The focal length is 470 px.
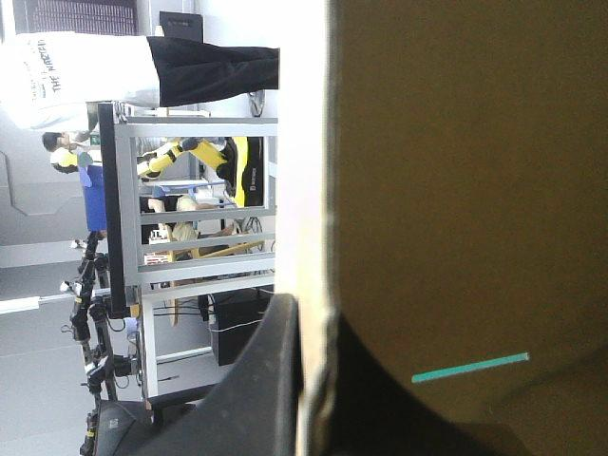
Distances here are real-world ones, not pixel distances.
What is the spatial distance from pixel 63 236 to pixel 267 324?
494.5 cm

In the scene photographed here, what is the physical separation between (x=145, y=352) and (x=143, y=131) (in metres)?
0.814

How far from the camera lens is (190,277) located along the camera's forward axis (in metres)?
1.736

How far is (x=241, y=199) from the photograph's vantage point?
3002 millimetres

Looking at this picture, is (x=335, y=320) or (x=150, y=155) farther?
(x=150, y=155)

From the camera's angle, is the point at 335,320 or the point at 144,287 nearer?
the point at 335,320

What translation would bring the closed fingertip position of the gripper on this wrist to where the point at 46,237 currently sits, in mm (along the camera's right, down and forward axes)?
(-2387, 283, 4334)

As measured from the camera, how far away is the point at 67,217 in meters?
4.479

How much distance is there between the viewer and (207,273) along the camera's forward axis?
1753mm

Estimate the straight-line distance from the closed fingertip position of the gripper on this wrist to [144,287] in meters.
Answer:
1.695

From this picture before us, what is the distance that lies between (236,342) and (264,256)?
1.524ft

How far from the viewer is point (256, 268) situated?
5.932 feet

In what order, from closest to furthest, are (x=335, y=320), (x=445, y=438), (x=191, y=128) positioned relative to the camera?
(x=445, y=438) < (x=335, y=320) < (x=191, y=128)

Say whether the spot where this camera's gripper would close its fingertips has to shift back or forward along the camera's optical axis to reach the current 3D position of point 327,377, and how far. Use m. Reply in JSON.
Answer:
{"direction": "back", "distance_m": 0.040}

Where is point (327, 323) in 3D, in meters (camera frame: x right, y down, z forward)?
(0.006, 0.025, 0.098)

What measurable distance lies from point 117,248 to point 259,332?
1.563m

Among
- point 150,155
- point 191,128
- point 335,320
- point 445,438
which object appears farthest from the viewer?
point 150,155

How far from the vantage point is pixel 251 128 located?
1720mm

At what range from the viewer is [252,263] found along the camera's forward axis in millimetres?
1806

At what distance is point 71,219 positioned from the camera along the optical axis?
449.8 cm

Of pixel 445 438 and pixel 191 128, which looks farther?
pixel 191 128

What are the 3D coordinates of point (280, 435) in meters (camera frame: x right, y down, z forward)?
(-0.003, 0.031, 0.063)

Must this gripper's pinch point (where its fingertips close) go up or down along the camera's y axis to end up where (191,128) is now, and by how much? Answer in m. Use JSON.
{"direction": "up", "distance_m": 0.297}

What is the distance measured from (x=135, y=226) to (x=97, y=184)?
0.460 m

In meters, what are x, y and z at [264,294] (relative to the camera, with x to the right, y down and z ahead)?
(-0.164, 0.416, 2.155)

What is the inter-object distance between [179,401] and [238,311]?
0.597 metres

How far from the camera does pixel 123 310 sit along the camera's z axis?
1602 millimetres
